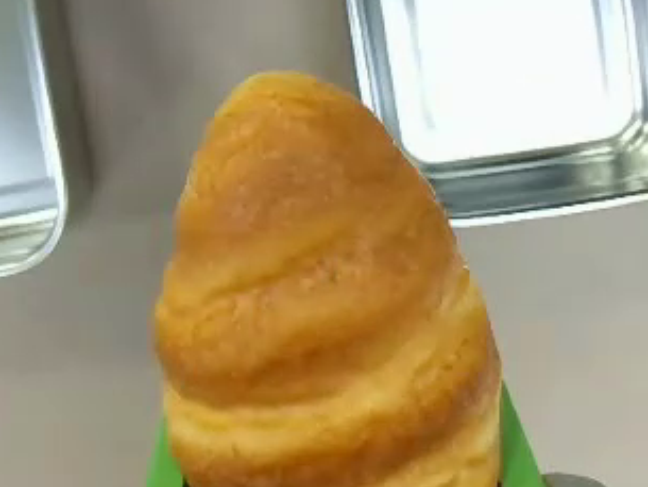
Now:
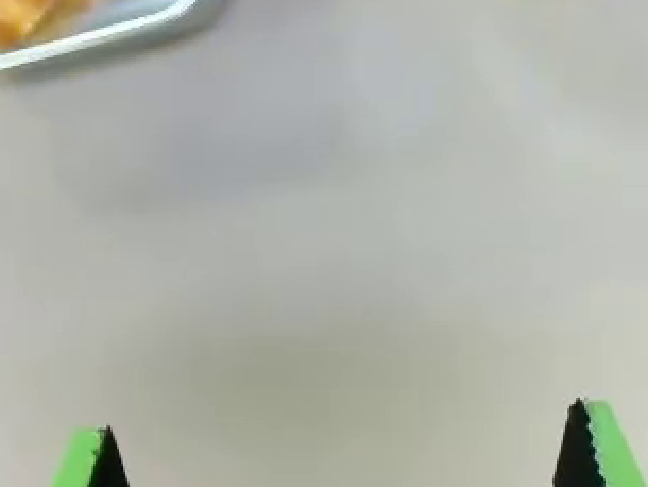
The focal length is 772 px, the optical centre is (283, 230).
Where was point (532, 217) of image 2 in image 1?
hidden
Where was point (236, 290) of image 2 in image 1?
[111, 441]
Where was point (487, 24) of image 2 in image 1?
hidden
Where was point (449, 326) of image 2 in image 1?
hidden
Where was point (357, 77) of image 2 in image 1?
hidden
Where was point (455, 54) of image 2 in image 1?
hidden
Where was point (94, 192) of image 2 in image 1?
out of view
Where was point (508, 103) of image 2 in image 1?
hidden
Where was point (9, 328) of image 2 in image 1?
out of view
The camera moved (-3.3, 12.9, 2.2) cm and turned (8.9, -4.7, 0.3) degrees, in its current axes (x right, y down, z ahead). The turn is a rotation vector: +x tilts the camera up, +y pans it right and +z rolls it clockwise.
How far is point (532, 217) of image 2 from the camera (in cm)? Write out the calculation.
Match in image 1: hidden, so can't triangulate
Depth by eye ≈ 29.3 cm
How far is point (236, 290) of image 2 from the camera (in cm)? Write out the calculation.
Match in image 1: (111, 441)
Lens distortion: too large to triangulate
Depth by eye ≈ 31.2 cm
